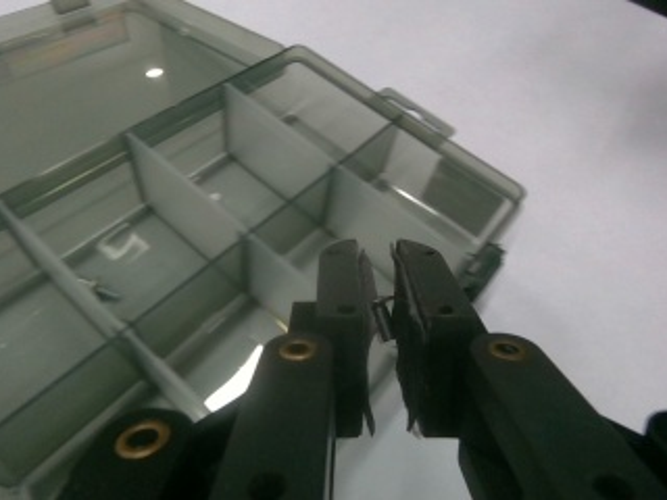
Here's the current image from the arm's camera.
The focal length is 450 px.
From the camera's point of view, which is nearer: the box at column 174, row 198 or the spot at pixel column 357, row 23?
The closer one is the box at column 174, row 198.
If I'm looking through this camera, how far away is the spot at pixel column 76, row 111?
221 millimeters, roughly.
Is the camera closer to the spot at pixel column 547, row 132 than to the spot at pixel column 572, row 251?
no
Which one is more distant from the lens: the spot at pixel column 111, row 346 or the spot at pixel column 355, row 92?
The spot at pixel column 355, row 92 is the farther one.
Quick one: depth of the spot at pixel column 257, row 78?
Somewhere near 210 millimeters.
